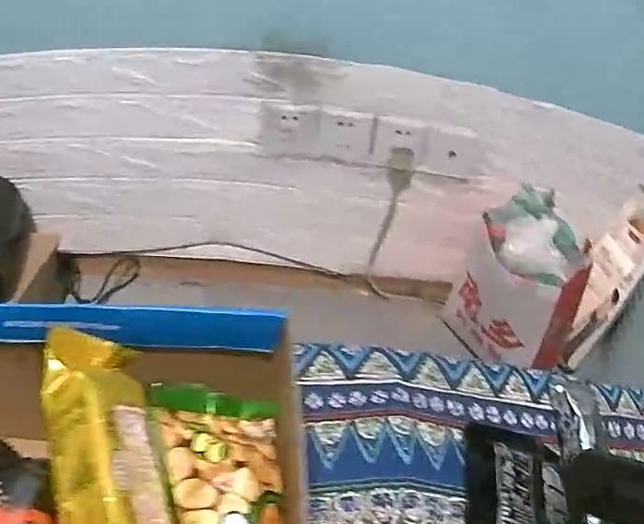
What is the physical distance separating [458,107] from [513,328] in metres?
0.34

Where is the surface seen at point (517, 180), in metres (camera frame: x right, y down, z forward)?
(0.329, -0.150, 0.928)

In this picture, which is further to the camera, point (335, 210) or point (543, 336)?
point (335, 210)

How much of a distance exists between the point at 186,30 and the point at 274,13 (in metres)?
0.12

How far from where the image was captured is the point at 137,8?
2.387 ft

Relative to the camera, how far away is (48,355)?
22.3 cm

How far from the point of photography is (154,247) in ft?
3.20

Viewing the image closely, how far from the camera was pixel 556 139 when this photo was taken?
0.88m

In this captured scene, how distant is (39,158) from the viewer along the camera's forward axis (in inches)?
33.20

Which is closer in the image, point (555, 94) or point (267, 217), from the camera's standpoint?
point (555, 94)

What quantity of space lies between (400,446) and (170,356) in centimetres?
14.9

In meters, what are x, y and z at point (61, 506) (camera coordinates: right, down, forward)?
(-0.096, 0.089, 0.183)

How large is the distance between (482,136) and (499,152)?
0.131 ft

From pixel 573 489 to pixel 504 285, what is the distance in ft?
2.23

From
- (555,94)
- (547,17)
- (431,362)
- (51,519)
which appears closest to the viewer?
(51,519)

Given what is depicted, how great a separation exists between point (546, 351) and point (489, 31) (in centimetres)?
48.3

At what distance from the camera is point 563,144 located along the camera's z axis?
887 millimetres

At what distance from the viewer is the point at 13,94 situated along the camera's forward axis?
2.528ft

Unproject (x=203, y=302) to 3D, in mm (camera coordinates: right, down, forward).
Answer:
(-199, 67, 958)

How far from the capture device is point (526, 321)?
808 mm

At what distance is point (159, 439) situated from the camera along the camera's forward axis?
202mm

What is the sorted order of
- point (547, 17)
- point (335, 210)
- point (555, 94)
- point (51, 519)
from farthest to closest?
1. point (335, 210)
2. point (555, 94)
3. point (547, 17)
4. point (51, 519)
